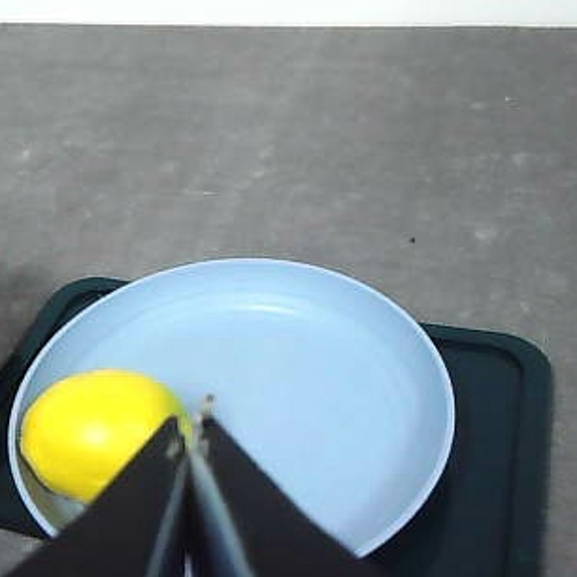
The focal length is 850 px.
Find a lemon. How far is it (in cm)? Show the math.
Position in the image: (91, 419)
Edge pixels: (34, 469), (156, 381)
Size in pixels = √((156 - 34)² + (469 - 381)²) = 150 px
Real size ≈ 6.2 cm
Distance from the camera = focal length · real size / size in pixels = 850 · 6.2 / 150 = 35.1 cm
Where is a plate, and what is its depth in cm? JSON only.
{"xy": [327, 379], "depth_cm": 41.1}
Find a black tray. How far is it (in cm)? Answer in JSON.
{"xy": [468, 549], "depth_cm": 34.0}
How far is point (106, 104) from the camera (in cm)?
68.6
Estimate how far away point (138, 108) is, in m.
0.673
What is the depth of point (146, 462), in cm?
11.0
